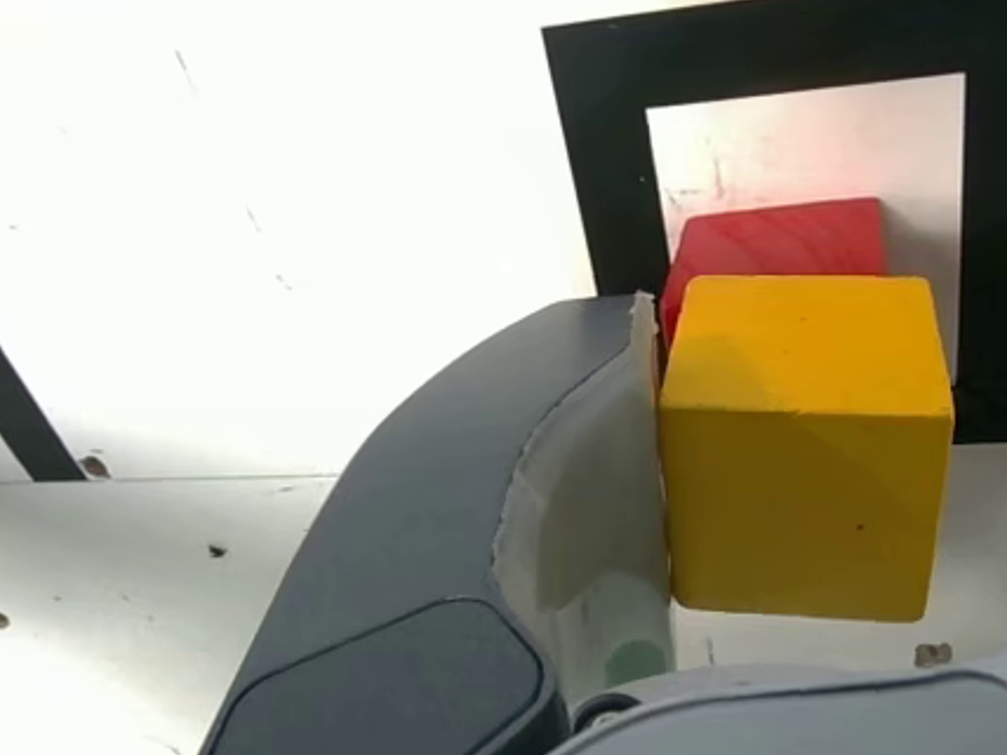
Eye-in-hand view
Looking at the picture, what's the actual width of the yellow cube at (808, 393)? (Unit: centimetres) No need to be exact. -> 4 cm
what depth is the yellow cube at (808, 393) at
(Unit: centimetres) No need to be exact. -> 12 cm
